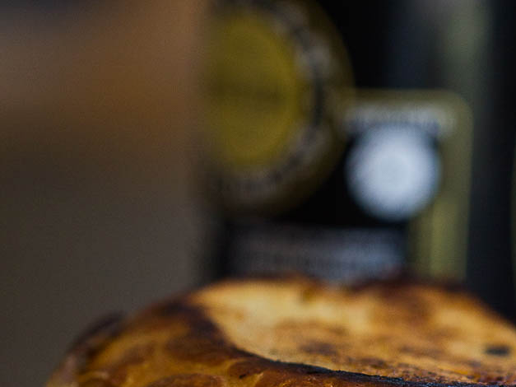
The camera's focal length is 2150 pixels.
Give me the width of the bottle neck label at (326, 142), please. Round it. The bottle neck label at (326, 142): about 7cm.
